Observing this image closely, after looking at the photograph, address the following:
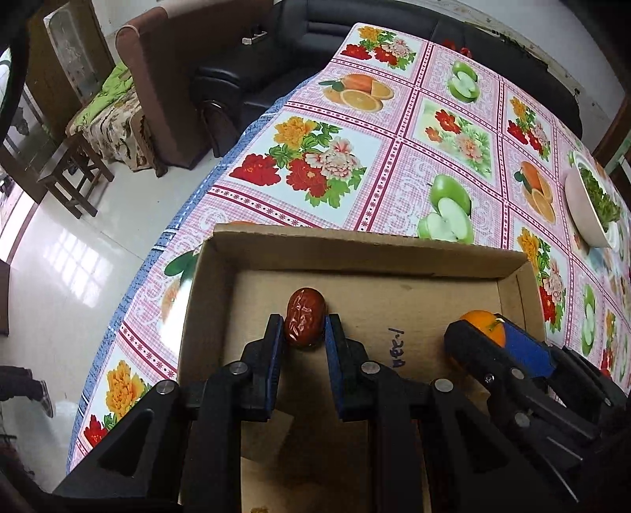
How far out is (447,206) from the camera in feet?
0.543

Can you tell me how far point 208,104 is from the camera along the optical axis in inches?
35.91

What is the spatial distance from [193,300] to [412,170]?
184 mm

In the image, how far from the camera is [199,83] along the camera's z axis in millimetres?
816

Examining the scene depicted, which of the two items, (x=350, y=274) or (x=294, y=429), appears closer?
(x=294, y=429)

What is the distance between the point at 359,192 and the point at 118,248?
53.03 inches

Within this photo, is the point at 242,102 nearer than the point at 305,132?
No

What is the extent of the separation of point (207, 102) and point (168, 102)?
0.626 feet

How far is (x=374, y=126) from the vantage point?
0.196 meters

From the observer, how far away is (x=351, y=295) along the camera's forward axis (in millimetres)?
135

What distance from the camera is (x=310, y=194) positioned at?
0.550 ft

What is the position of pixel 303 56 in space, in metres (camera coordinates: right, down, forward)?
(0.001, -1.036, 0.929)

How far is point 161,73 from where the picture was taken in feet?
2.166

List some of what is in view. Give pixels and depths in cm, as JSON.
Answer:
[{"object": "wrinkled red date", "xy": [305, 322], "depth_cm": 11.4}, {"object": "cardboard box", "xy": [355, 247], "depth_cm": 11.5}]

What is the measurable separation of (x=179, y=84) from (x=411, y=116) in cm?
107.9

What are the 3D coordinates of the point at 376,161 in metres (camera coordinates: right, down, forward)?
(0.059, -0.080, 0.181)

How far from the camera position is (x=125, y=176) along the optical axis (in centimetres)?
124.4

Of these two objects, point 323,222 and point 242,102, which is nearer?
point 323,222
